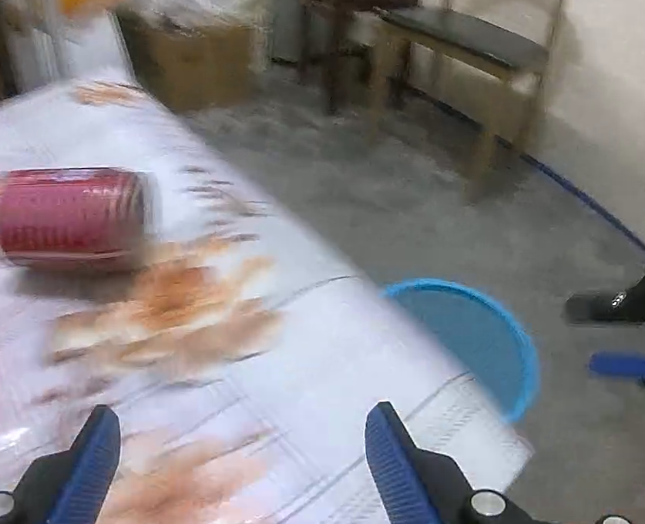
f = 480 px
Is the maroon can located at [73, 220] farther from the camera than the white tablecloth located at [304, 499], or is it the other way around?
The maroon can.
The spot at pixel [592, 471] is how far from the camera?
717 mm.
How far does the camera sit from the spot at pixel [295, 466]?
201 mm.
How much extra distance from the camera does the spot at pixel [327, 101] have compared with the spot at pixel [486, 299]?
828 mm.
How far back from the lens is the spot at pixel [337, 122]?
1513 mm.
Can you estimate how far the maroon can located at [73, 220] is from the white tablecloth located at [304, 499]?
187 mm.
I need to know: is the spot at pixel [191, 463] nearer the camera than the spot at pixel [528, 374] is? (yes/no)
Yes.
